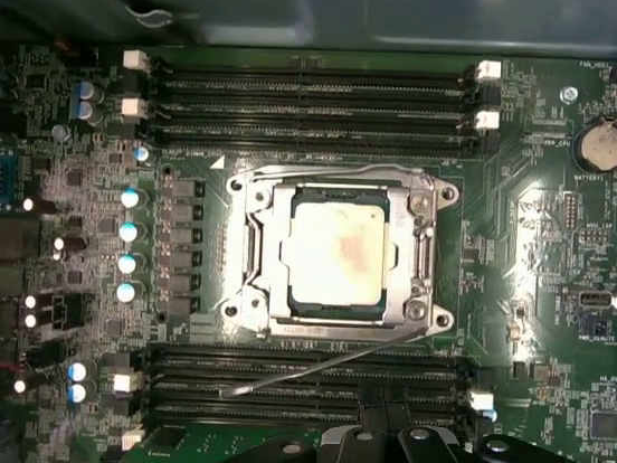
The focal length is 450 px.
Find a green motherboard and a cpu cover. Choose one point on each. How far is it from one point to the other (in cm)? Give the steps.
Green motherboard: at (537, 242), depth ≈ 19.6 cm
Cpu cover: at (423, 242), depth ≈ 19.1 cm
Gap across the image ≈ 5.2 cm
Depth gap = 19.6 - 19.1 = 0.5 cm
Straight-line distance = √(gap across the image² + depth gap²) = √(5.2² + 0.5²) = 5.2 cm
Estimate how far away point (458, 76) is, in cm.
19.2
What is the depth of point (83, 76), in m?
0.201
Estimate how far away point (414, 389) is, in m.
0.192
